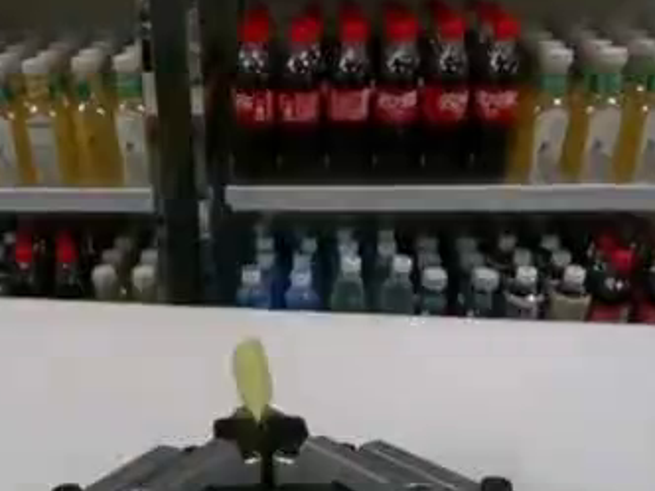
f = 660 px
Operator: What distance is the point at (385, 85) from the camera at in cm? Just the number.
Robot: 100
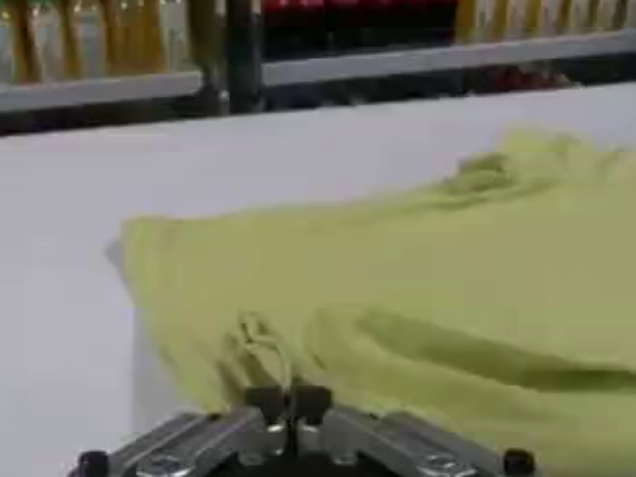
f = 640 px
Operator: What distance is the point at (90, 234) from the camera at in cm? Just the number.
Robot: 44
